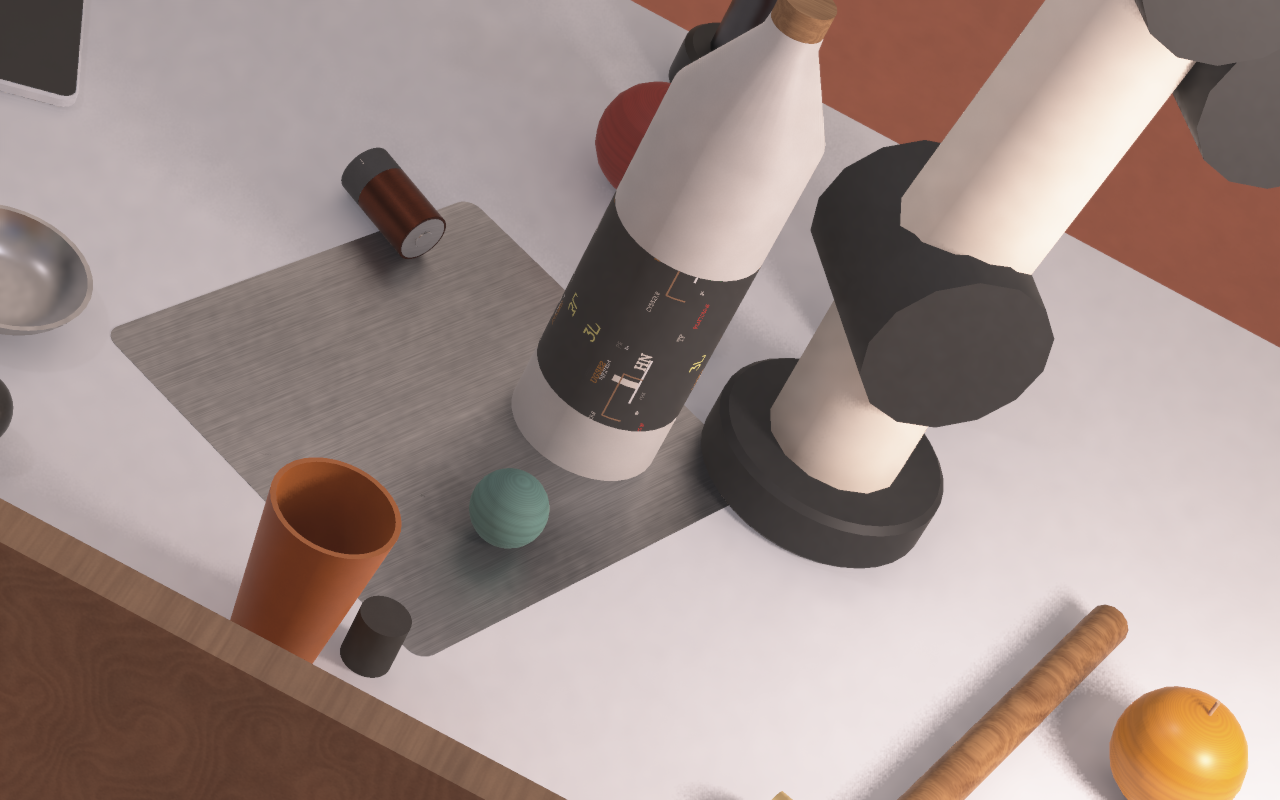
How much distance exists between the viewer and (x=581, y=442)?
1.84 metres

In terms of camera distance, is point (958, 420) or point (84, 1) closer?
point (958, 420)

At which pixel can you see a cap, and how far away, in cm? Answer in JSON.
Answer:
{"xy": [375, 636], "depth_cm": 165.7}

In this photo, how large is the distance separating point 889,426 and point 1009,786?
20.8 centimetres

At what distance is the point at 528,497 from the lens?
1.76 metres

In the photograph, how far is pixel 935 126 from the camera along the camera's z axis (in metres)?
3.54

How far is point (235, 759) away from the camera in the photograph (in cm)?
123.2

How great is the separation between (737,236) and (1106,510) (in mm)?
393

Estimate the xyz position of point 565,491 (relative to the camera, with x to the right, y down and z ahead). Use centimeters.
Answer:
(-4.1, 5.0, 183.8)

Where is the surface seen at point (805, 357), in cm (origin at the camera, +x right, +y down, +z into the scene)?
(9.3, -2.4, 186.9)

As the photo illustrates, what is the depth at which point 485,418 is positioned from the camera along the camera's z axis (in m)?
1.86

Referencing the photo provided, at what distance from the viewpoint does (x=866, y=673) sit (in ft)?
6.00

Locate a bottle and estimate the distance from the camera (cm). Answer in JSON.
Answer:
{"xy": [678, 247], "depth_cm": 174.9}

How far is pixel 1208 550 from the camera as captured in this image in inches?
80.05

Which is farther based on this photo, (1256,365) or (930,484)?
(1256,365)

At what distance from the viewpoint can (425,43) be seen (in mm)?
2094

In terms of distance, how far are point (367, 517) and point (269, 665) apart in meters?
0.43

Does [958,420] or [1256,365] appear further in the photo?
[1256,365]

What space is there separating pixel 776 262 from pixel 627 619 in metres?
0.36
